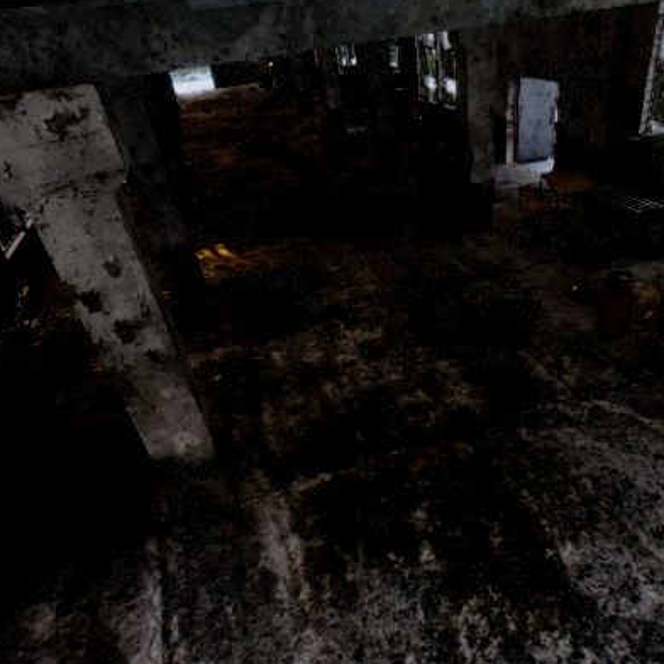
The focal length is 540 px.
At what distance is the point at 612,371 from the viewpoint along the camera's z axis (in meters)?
6.73

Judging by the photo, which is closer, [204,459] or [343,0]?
[343,0]

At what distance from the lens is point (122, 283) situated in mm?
4352

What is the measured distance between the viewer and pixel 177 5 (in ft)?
12.2

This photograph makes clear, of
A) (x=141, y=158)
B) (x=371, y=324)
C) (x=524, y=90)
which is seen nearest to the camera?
(x=371, y=324)

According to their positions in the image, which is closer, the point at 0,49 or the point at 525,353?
the point at 0,49

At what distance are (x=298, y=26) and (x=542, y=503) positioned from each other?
4.49 m

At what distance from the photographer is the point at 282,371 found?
8060 millimetres

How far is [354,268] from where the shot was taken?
433 inches

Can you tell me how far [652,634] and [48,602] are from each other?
5375mm

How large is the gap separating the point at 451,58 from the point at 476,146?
33777 millimetres

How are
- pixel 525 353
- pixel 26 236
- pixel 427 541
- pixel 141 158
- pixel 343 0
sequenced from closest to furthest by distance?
pixel 343 0 < pixel 427 541 < pixel 525 353 < pixel 141 158 < pixel 26 236

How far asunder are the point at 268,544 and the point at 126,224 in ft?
10.3

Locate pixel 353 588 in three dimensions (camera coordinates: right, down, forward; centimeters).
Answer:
(20, 232, 460)

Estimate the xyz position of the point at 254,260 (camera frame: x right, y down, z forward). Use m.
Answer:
(-1.55, -1.42, 12.20)

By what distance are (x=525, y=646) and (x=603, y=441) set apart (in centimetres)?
269

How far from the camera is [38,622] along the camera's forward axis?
16.2 feet

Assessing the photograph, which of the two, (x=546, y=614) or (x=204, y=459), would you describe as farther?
(x=204, y=459)

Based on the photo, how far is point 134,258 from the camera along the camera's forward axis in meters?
4.30

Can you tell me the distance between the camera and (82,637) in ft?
15.4

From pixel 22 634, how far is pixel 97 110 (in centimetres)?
440

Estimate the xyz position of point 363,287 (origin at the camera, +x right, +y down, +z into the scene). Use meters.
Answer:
(0.63, -0.75, 10.19)

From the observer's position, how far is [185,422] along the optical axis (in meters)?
4.98
